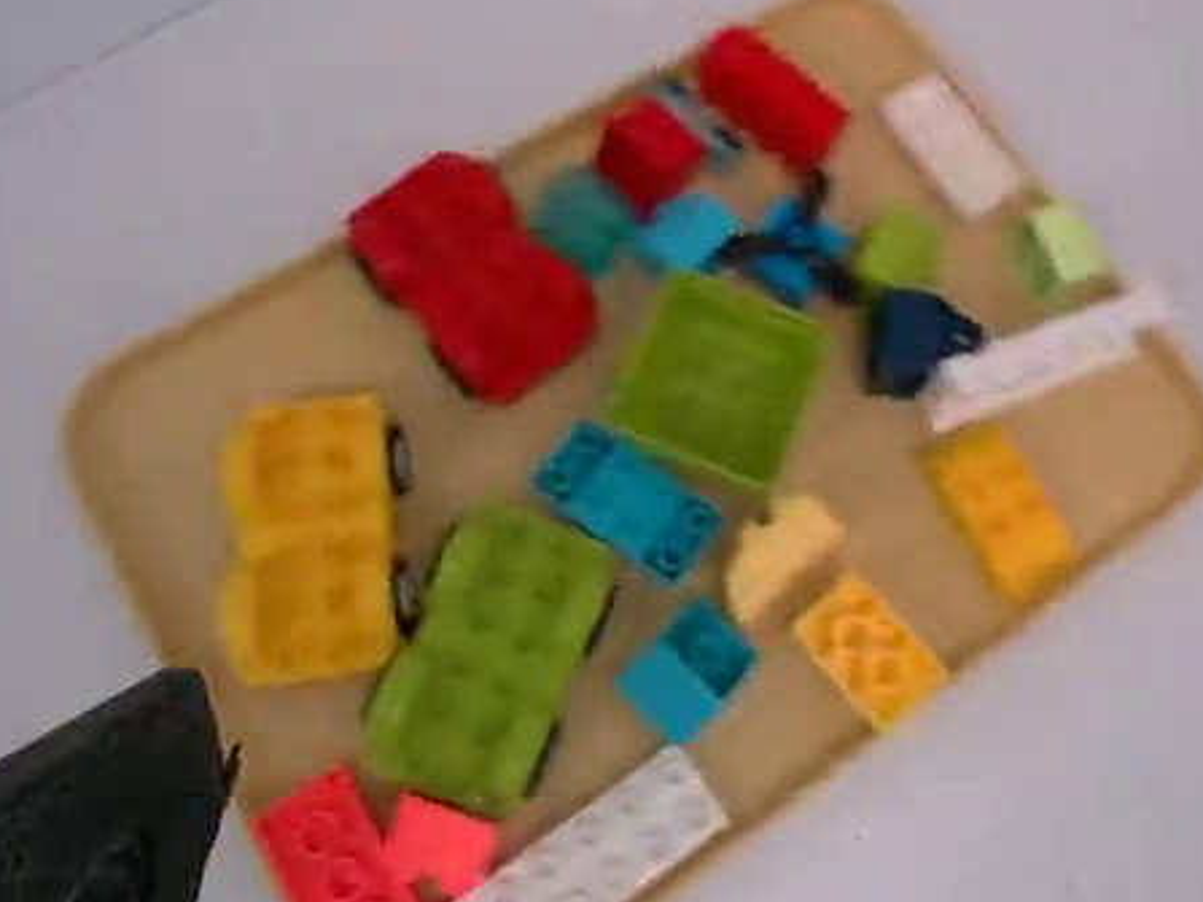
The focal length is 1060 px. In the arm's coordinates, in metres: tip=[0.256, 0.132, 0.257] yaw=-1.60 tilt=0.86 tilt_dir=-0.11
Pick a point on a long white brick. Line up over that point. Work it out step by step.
Long white brick: pixel (585, 860)
Spot straight below the gripper: (650, 761)
Gap right in the picture: about -0.021 m
Gap up in the picture: about -0.030 m
Picture right, in the arm's axes = (cos(yaw), sin(yaw)) = (cos(-1.60), sin(-1.60)) = (-0.029, -1.000)
Picture up, in the arm's axes = (-sin(yaw), cos(yaw)) = (1.000, -0.029)
Move = gap right * picture right + gap up * picture up = -0.021 * (-0.029, -1.000) + (-0.030) * (1.000, -0.029) = (-0.029, 0.022) m
Target = tip + move = (0.256, 0.132) + (-0.029, 0.022) = (0.227, 0.154) m
Length of the move = sqrt((-0.029)^2 + 0.022^2) = 0.036 m
Lined up already (within 0.02 m)? 0.036 >= 0.02, so no
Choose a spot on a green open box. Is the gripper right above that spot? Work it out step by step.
Green open box: pixel (719, 378)
Spot straight below the gripper: (650, 761)
Gap right in the picture: about 0.022 m
Gap up in the picture: about 0.131 m
Picture right, in the arm's axes = (cos(yaw), sin(yaw)) = (cos(-1.60), sin(-1.60)) = (-0.029, -1.000)
Picture up, in the arm's axes = (-sin(yaw), cos(yaw)) = (1.000, -0.029)
Move = gap right * picture right + gap up * picture up = 0.022 * (-0.029, -1.000) + 0.131 * (1.000, -0.029) = (0.130, -0.026) m
Target = tip + move = (0.256, 0.132) + (0.130, -0.026) = (0.386, 0.106) m
Length of the move = sqrt(0.130^2 + (-0.026)^2) = 0.133 m
Lined up (within 0.02 m)? 0.133 >= 0.02, so no
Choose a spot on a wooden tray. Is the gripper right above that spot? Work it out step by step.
Wooden tray: pixel (149, 362)
Spot straight below the gripper: (650, 761)
Gap right in the picture: about -0.190 m
Gap up in the picture: about 0.140 m
Picture right, in the arm's axes = (cos(yaw), sin(yaw)) = (cos(-1.60), sin(-1.60)) = (-0.029, -1.000)
Picture up, in the arm's axes = (-sin(yaw), cos(yaw)) = (1.000, -0.029)
Move = gap right * picture right + gap up * picture up = -0.190 * (-0.029, -1.000) + 0.140 * (1.000, -0.029) = (0.146, 0.186) m
Target = tip + move = (0.256, 0.132) + (0.146, 0.186) = (0.402, 0.318) m
Length of the move = sqrt(0.146^2 + 0.186^2) = 0.236 m
Lined up (within 0.02 m)? 0.236 >= 0.02, so no
